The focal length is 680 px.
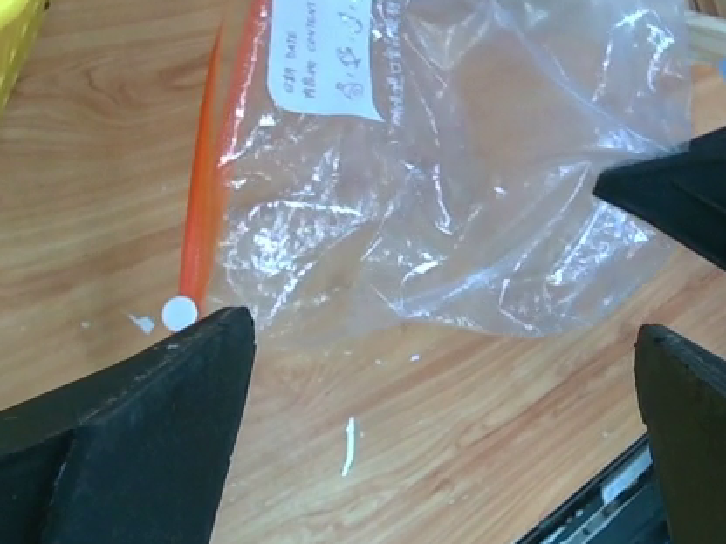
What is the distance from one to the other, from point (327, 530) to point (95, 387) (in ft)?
1.060

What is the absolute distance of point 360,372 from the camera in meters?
0.431

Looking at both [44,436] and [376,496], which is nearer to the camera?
[44,436]

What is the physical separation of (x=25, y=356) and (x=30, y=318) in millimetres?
20

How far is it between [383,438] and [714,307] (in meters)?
0.345

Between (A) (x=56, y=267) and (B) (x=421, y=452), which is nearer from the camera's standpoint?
(A) (x=56, y=267)

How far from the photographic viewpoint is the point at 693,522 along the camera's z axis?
0.108 m

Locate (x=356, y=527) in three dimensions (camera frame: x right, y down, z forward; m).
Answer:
(-0.003, 0.149, 0.405)

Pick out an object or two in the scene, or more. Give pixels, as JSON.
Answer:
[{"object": "small white slider", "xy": [180, 312]}]

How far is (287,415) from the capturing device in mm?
407

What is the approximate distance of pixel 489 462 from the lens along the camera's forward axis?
0.450 meters

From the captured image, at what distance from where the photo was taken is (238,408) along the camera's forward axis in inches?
5.80

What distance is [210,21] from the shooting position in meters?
0.453

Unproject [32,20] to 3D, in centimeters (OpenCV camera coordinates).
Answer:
(-16.0, -12.3, 34.5)

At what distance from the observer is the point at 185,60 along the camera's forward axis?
440 mm

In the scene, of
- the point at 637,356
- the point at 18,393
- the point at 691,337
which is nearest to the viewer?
the point at 637,356

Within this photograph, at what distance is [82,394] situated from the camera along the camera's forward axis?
10.2cm

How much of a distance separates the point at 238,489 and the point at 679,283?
40.3 centimetres
